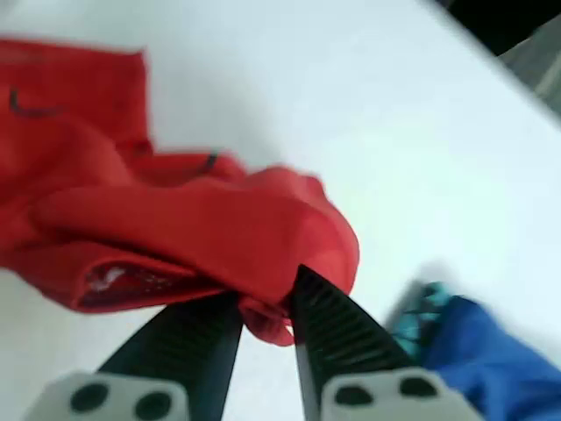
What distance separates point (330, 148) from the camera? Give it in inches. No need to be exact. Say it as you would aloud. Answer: Twelve inches
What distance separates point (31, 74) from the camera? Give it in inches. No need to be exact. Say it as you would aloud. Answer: Nine inches
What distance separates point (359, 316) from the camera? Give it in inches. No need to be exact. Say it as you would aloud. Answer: Four inches
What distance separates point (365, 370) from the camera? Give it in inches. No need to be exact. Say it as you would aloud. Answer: Three inches
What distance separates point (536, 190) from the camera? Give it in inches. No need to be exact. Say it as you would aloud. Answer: Thirteen inches
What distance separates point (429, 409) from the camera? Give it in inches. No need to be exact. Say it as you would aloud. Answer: Three inches
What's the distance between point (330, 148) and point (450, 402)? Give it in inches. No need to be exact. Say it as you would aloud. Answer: Ten inches
